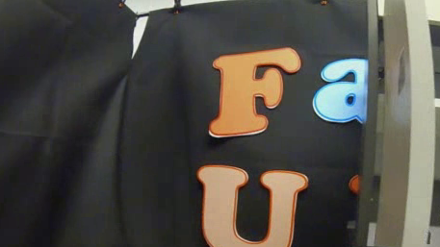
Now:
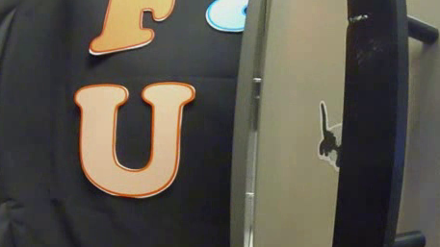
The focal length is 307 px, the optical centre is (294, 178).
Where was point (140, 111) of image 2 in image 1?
[258, 193]
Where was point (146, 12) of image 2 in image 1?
[258, 97]
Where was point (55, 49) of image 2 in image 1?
[173, 122]
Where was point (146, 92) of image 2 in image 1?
[264, 177]
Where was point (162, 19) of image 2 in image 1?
[273, 106]
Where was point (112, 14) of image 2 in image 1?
[226, 97]
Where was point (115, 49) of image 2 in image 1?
[233, 133]
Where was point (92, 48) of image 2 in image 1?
[212, 130]
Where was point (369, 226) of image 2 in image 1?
moved
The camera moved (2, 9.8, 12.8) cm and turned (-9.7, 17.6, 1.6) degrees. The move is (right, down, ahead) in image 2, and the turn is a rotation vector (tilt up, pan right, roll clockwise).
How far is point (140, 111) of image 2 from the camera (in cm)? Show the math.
Match in image 1: (258, 193)
Lens distortion: too large to triangulate
Estimated depth ~ 69.9 cm
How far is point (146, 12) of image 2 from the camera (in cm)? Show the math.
Match in image 1: (258, 97)
Lens distortion: too large to triangulate
Estimated depth ~ 66.7 cm
